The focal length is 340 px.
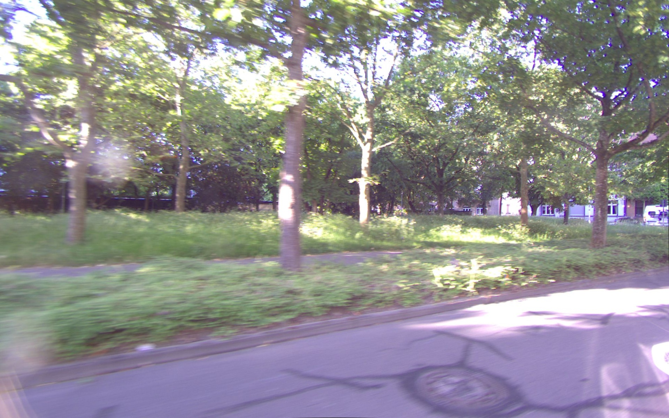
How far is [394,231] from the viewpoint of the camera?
14476 millimetres

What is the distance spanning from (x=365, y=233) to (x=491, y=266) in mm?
7194

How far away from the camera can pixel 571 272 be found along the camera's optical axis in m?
8.57

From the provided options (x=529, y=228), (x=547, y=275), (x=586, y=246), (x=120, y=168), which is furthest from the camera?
(x=529, y=228)

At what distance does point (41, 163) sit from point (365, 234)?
68.3ft

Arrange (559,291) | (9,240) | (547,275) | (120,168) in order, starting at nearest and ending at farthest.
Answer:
1. (559,291)
2. (547,275)
3. (9,240)
4. (120,168)

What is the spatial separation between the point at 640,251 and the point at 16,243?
17943 mm

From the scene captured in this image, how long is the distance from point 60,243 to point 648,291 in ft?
44.9

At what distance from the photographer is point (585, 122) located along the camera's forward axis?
39.6 ft

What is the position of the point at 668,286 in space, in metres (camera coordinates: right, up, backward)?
(7.49, -1.64, -7.76)

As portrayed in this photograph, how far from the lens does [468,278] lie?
644 cm

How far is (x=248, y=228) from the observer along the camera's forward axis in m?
12.5

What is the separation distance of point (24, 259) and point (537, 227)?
2158 cm

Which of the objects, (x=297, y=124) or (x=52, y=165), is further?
(x=52, y=165)

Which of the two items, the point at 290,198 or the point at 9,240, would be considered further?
the point at 9,240

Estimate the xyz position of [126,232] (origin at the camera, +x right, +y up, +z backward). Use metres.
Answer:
(-6.17, -0.60, -10.06)

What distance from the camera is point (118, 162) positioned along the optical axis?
14.8m

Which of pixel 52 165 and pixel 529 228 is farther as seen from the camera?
pixel 52 165

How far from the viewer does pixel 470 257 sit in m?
7.61

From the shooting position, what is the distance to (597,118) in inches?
389

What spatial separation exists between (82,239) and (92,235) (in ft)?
0.94

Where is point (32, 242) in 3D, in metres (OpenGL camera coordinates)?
(-7.74, -0.77, -8.71)

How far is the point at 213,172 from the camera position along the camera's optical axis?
79.6 ft
